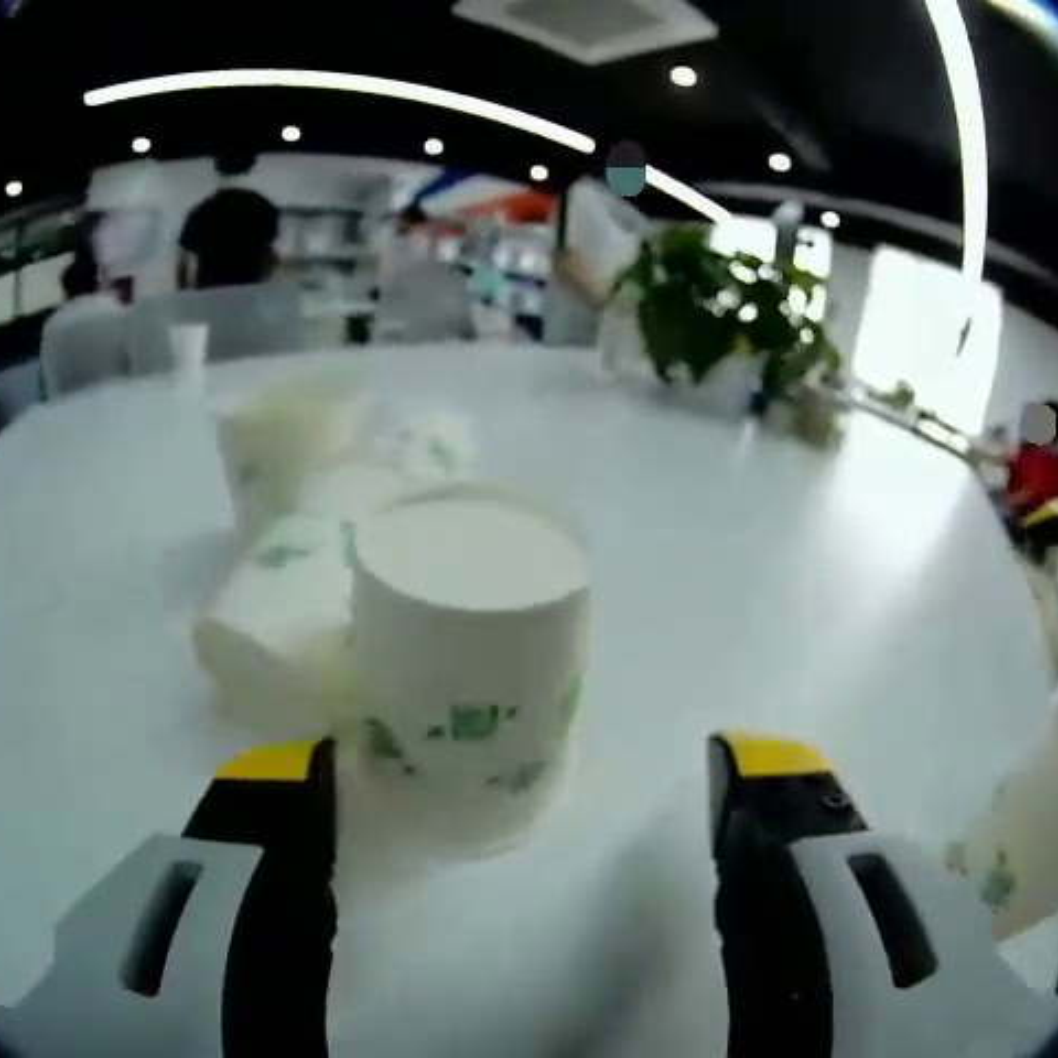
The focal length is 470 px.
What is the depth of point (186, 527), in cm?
23.8
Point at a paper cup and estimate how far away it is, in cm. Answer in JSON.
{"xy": [470, 605], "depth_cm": 8.0}
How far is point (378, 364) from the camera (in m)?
0.74
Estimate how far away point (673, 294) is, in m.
0.58
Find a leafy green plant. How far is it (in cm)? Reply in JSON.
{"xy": [710, 307], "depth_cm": 55.6}
